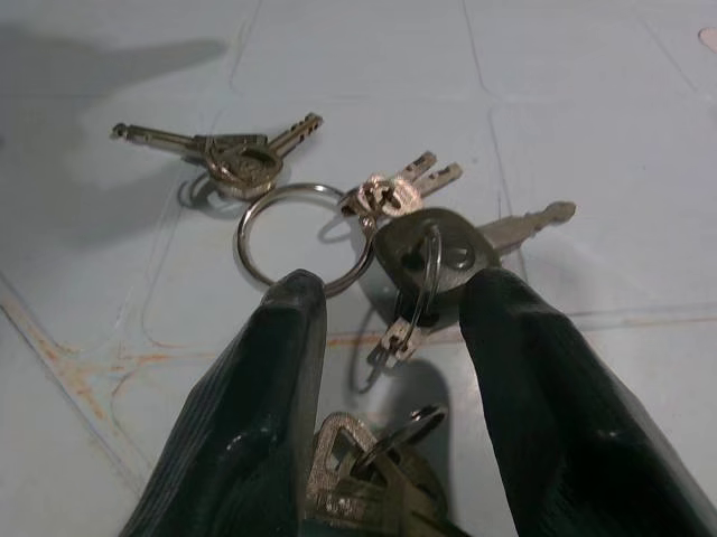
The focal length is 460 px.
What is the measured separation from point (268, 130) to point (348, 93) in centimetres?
3.6

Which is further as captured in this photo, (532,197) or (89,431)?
(532,197)

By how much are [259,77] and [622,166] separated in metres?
0.14

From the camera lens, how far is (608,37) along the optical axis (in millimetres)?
219

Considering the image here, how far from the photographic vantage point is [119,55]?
183mm

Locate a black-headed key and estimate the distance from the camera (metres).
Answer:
(431,253), 0.105 metres

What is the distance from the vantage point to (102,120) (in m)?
0.16

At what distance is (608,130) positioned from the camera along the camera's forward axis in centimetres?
17.0

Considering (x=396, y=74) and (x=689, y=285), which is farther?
(x=396, y=74)

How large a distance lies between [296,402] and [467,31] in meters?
0.20

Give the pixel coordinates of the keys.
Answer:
(370, 224)

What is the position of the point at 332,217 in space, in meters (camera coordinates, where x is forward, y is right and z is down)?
(0.142, -0.009, -0.014)

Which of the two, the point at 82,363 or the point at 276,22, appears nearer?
the point at 82,363

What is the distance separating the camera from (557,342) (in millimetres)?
69

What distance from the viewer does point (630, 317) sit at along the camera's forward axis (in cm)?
12.5

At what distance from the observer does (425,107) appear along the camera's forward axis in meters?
0.17

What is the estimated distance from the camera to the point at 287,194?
0.15m

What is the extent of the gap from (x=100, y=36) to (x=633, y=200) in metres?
0.21

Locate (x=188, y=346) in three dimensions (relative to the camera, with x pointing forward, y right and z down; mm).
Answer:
(116, -43, 22)
